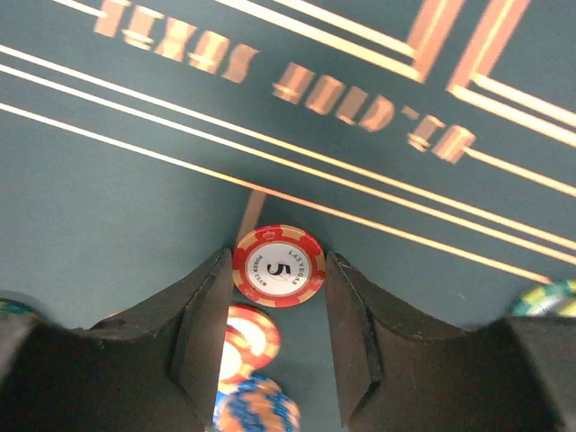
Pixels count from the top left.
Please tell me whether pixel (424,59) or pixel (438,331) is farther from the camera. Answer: Pixel (424,59) is the farther one.
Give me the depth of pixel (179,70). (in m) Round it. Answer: Depth: 0.12 meters.
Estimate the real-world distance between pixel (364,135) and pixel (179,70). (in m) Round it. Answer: Close to 0.07 meters.
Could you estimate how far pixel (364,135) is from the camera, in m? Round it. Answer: About 0.13 meters from the camera.
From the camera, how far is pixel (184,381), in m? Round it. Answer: I'd estimate 0.08 meters.
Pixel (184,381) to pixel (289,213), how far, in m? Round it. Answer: They're about 0.08 meters apart.
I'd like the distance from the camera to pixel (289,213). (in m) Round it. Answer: Approximately 0.14 meters.
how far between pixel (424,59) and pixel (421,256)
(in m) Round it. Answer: roughly 0.08 meters
